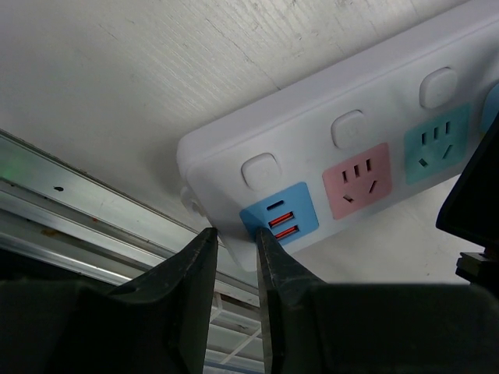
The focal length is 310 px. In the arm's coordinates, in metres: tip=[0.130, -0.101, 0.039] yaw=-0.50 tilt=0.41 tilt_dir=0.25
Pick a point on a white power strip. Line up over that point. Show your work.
White power strip: pixel (380, 126)
Spot straight below the gripper: (232, 224)
Gap right in the picture ≈ 0.064 m
Gap up in the picture ≈ 0.046 m
Picture right, in the arm's axes = (cos(yaw), sin(yaw)) = (cos(-0.50), sin(-0.50)) = (0.878, -0.479)
Picture up, in the arm's axes = (-sin(yaw), cos(yaw)) = (0.479, 0.878)
Move = gap right × picture right + gap up × picture up = 0.064 × (0.878, -0.479) + 0.046 × (0.479, 0.878) = (0.078, 0.010) m
Target = tip + move = (0.130, -0.101) + (0.078, 0.010) = (0.208, -0.091) m
Distance to move = √(0.078² + 0.010²) = 0.079 m
Already lined up (within 0.02 m)? 0.079 ≥ 0.02, so no
